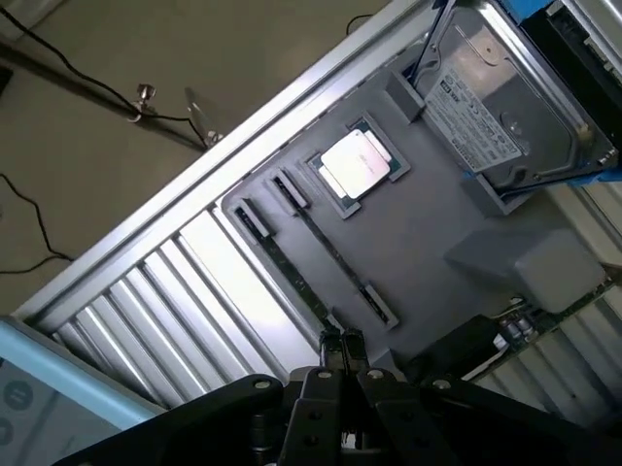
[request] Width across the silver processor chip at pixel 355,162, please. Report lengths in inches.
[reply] 1.9 in
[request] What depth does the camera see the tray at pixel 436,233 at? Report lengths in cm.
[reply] 29.6 cm
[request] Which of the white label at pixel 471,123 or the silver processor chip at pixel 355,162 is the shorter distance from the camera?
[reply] the white label
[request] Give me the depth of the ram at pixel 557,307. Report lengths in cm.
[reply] 16.0 cm
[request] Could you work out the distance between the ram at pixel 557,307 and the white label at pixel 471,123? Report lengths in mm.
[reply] 116 mm
